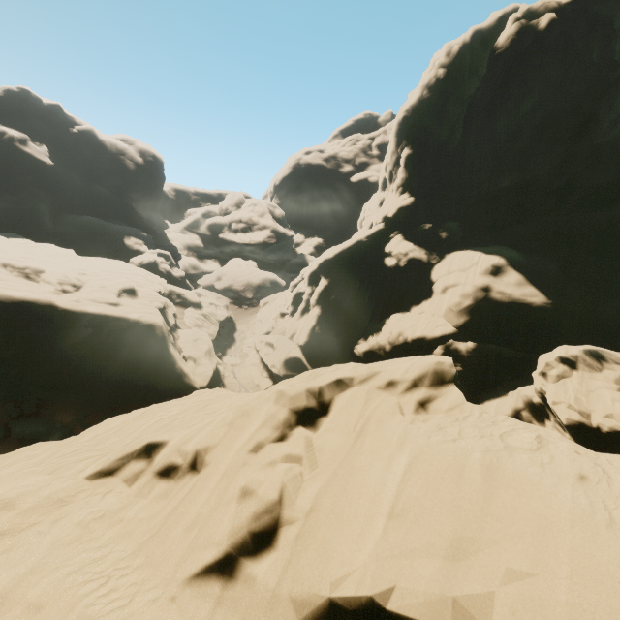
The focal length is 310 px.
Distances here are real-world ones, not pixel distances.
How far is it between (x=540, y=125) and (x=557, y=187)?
7.06 meters

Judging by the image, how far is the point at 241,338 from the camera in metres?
51.4

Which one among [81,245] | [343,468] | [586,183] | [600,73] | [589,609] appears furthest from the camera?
[81,245]

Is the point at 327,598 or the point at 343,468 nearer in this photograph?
the point at 327,598

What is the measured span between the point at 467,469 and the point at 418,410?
2.68 metres

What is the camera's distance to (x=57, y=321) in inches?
1102

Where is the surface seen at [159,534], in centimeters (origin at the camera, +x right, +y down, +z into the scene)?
(-348, 519, 717)

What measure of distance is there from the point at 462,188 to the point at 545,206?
8.86 metres

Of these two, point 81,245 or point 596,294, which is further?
point 81,245

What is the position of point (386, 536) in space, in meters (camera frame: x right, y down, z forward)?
(1.38, 4.12, 5.64)

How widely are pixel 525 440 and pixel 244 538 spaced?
640cm

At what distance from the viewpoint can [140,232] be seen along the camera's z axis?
198 feet

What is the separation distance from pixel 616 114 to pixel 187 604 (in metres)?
50.3

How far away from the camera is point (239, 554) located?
6.31m

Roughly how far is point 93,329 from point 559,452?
113 feet

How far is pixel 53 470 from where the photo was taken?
9.21m

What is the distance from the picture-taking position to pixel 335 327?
35.7m

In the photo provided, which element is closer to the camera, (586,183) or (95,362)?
(95,362)

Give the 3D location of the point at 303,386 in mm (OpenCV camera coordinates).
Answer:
(-189, 2281, 9297)

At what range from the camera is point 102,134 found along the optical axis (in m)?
70.4

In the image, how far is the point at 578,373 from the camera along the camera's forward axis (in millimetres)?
18406

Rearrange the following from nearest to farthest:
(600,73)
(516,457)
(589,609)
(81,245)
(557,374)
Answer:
(589,609), (516,457), (557,374), (600,73), (81,245)

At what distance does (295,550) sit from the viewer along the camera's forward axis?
20.2 feet
